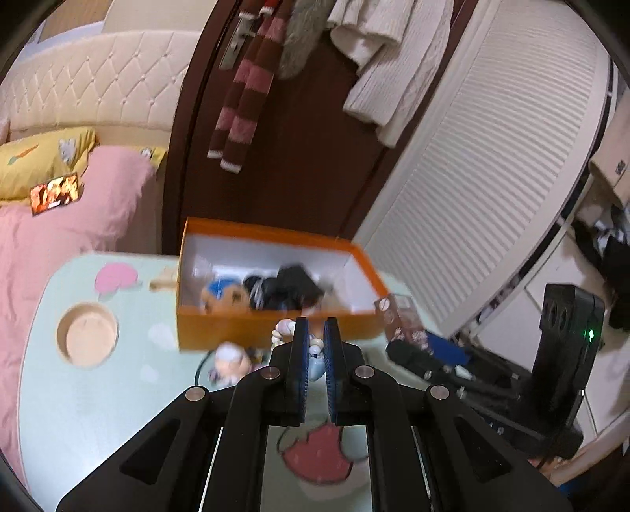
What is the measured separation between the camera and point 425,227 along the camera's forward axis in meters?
0.747

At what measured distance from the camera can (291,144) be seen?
2.410ft

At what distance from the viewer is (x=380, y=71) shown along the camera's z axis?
550 millimetres

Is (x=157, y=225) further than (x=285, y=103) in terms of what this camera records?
Yes

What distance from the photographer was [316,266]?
0.355 m

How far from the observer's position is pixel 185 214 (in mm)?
814

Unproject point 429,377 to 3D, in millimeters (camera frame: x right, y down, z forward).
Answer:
(76, 74, 133)

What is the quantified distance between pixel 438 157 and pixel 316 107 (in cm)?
45.1

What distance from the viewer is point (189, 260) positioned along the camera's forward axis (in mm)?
244

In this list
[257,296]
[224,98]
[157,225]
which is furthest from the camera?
[157,225]

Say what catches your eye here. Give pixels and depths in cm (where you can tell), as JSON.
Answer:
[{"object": "pale blue charm", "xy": [316, 369]}, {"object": "mint table", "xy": [118, 393]}, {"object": "figurine", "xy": [232, 360], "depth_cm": 18.4}, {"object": "dark door", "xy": [295, 177], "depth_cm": 82.5}, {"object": "open orange box", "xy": [226, 329], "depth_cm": 18.7}, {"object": "pink-covered bed", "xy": [58, 236]}]

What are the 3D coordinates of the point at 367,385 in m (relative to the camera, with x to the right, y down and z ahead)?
(0.017, 0.039, 0.070)

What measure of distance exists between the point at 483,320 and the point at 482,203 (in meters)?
0.335

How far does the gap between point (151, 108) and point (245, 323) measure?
778 mm

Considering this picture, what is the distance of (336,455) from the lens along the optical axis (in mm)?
171

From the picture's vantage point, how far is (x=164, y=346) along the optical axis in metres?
0.190

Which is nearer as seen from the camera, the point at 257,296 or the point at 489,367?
the point at 489,367

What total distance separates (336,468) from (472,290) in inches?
23.10
